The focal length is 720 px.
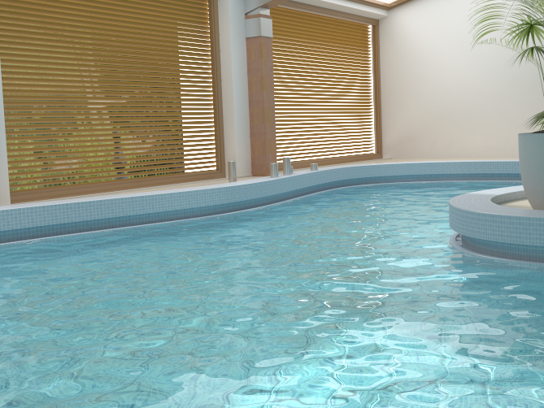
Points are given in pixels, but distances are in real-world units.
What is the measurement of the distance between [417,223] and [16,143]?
4796mm

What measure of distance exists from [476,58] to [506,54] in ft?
2.02

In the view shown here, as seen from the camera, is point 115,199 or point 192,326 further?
point 115,199

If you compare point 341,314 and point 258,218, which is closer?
point 341,314

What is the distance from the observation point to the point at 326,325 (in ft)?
12.1

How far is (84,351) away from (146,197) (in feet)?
15.2

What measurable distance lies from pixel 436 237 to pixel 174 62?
586 centimetres

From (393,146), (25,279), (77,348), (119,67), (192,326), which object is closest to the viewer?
(77,348)

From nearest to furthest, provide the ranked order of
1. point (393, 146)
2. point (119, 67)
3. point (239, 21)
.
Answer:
point (119, 67)
point (239, 21)
point (393, 146)

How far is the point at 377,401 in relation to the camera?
265cm

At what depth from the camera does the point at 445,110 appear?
1474 centimetres

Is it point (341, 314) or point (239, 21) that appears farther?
point (239, 21)

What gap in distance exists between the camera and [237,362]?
3192 mm

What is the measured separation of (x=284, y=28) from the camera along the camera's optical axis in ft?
42.8

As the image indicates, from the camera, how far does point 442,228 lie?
6824 mm

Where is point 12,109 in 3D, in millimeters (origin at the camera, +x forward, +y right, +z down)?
(8651, -3054, -1120)

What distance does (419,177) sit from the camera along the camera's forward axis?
40.6 ft

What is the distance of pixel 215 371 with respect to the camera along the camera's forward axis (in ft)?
10.1

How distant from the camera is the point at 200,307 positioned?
4204mm

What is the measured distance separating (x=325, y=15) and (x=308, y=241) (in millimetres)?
8419

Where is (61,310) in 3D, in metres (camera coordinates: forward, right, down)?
(4.30, -1.23, 0.62)

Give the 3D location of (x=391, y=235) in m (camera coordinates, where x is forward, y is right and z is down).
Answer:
(6.56, 1.10, 0.29)

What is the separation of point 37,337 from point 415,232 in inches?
152
